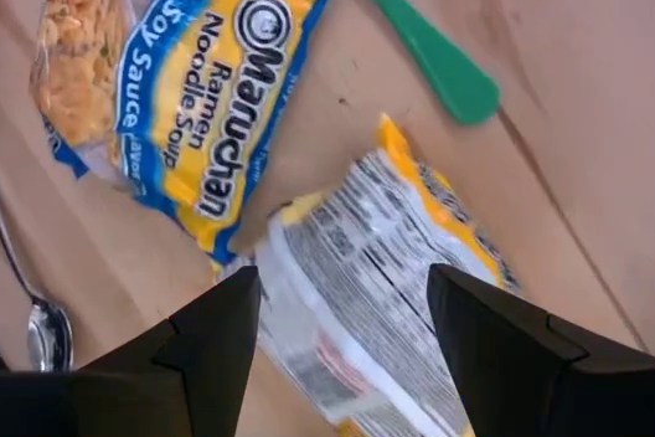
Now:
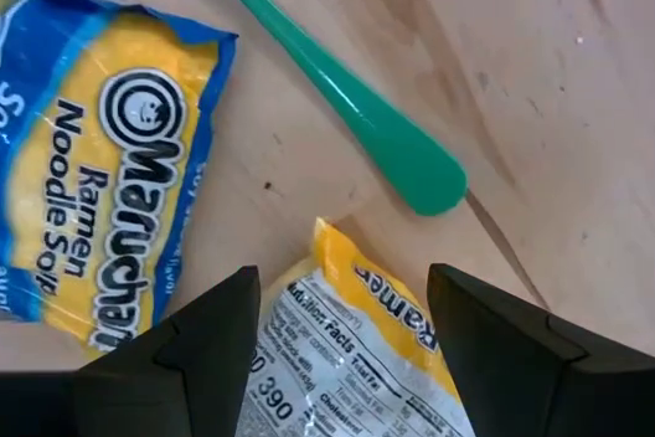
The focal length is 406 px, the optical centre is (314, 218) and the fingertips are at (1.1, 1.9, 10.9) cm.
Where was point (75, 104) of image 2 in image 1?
[218, 15]
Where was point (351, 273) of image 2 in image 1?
[406, 157]
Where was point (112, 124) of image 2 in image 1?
[241, 31]
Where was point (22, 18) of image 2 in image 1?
out of view
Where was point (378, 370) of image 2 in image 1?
[421, 229]
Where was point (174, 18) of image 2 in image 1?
out of view
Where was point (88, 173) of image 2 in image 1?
[219, 66]
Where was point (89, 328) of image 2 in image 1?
[195, 197]
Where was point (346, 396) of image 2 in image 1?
[395, 242]
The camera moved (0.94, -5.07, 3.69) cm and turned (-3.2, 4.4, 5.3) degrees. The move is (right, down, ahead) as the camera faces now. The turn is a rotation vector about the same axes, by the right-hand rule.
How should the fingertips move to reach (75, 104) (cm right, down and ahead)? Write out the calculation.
Same point in image 1: (218, 15)
Lens distortion: small
With the camera's turn undone = (218, 15) rotated by (3.2, -4.4, -5.3) degrees = (160, -8)
Disparity in y = -8 - 104 = -112 px
Pixels from centre = -8 - 218 = -226 px
Depth = (focal length * move down - pixels from centre * move ahead) / disparity = (406 * (-5.07) - (-226) * 3.69) / (-112) = (-2058.42 - (-833.94)) / (-112) = -1224.48 / (-112) = 10.9 cm
Right of the camera = (x - centre x) * depth / focal length = (75 - 314) * 10.9 / 406 = -6.4 cm
Down from the camera = (y - centre y) * depth / focal length = (104 - 218) * 10.9 / 406 = -3.1 cm
Offset = (right, down, depth) - fingertips = (-6.4, -3.1, 10.9) - (1.1, 1.9, 10.9) = (-7.5, -5.0, 0.0) cm
Would closing now pinch that exact spot? no
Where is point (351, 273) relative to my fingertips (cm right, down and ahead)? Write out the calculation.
Same point in image 1: (406, 157)
Lens distortion: small
With the camera's turn undone = (406, 157) rotated by (3.2, -4.4, -5.3) degrees = (368, 128)
Disparity in y = 128 - 273 = -145 px
Pixels from centre = 128 - 218 = -90 px
Depth = (focal length * move down - pixels from centre * move ahead) / disparity = (406 * (-5.07) - (-90) * 3.69) / (-145) = (-2058.42 - (-332.1)) / (-145) = -1726.32 / (-145) = 11.9 cm
Right of the camera = (x - centre x) * depth / focal length = (351 - 314) * 11.9 / 406 = 1.1 cm
Down from the camera = (y - centre y) * depth / focal length = (273 - 218) * 11.9 / 406 = 1.6 cm
Offset = (right, down, depth) - fingertips = (1.1, 1.6, 11.9) - (1.1, 1.9, 10.9) = (0.0, -0.3, 1.0) cm
Would closing now pinch that exact spot? maybe
